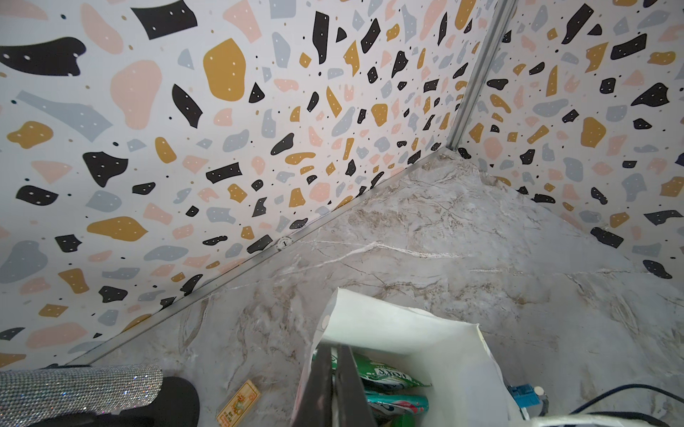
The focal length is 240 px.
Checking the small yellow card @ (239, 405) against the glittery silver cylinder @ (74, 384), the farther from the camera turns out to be the small yellow card.
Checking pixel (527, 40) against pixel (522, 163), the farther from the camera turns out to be pixel (522, 163).
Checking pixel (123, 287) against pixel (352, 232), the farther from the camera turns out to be pixel (352, 232).
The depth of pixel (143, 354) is 40.9 cm.
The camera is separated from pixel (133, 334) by 44.4 cm.
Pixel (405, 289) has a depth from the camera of 47.1 cm.
